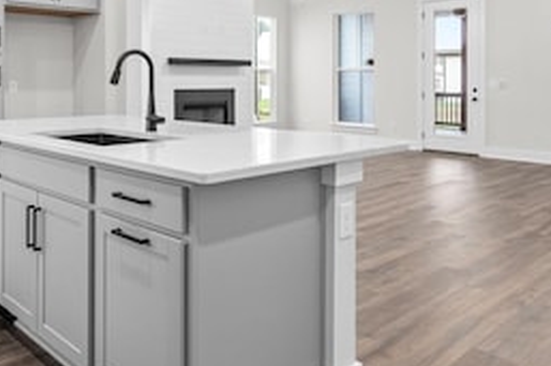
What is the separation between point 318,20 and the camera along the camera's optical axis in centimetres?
991

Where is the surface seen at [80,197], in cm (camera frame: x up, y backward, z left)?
(-5, -208, 71)

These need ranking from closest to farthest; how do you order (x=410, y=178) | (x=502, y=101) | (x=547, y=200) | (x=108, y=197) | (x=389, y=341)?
(x=108, y=197), (x=389, y=341), (x=547, y=200), (x=410, y=178), (x=502, y=101)

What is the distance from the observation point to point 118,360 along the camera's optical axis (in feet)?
6.60

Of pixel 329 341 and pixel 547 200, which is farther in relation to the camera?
pixel 547 200

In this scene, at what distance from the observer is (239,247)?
1789 millimetres

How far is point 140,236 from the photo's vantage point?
71.8 inches

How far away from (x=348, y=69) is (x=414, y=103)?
1.47m

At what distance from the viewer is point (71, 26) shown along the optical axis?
5.49 meters

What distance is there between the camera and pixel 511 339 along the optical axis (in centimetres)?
284

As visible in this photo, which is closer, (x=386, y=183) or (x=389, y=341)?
(x=389, y=341)

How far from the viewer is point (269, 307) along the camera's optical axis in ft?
6.31

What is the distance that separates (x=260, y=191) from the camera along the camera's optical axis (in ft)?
5.98

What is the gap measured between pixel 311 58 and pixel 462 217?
5.81m

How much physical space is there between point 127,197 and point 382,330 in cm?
153

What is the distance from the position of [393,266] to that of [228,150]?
203 cm

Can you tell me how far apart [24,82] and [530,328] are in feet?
14.7

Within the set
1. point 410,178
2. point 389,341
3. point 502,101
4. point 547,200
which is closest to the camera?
point 389,341

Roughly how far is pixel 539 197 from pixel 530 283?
97.5 inches

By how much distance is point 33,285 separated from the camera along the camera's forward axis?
2.45m

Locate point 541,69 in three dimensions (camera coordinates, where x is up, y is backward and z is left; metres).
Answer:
(1.53, -7.72, -3.42)

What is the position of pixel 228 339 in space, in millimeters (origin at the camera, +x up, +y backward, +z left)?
(-443, -1816, 149)

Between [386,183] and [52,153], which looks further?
[386,183]
